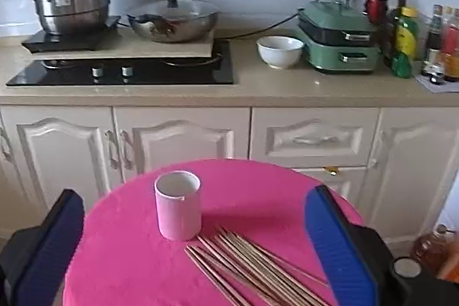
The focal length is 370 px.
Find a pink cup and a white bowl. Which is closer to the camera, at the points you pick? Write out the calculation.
Pink cup: at (178, 206), depth ≈ 61.0 cm
White bowl: at (280, 51), depth ≈ 114.1 cm
Comparison: 61.0 < 114.1
Closer to the camera: pink cup
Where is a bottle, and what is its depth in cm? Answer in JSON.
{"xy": [435, 246], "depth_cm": 103.6}
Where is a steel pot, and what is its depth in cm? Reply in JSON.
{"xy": [72, 6], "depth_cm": 115.2}
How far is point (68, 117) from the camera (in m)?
1.098
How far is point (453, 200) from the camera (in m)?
1.101
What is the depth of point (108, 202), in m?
0.751
